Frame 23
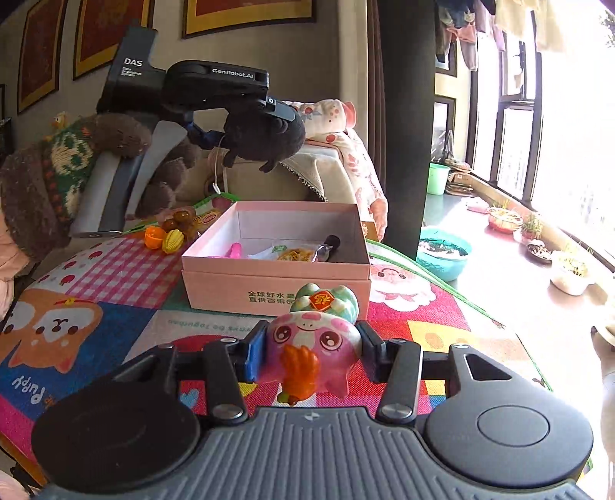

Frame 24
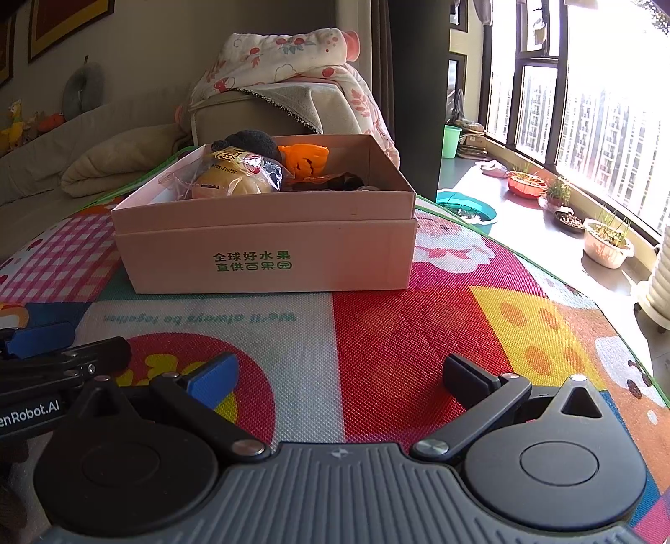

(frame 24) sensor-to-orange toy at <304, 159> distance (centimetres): 28
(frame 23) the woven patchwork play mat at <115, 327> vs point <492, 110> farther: point <492, 110>
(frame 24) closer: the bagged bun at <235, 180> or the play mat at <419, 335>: play mat
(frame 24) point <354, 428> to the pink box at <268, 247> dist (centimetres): 11
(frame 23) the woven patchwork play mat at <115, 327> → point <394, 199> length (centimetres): 103
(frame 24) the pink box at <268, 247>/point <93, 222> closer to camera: pink box at <268, 247>
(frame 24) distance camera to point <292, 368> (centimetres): 15
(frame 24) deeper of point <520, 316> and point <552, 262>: point <552, 262>
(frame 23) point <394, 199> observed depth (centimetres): 108
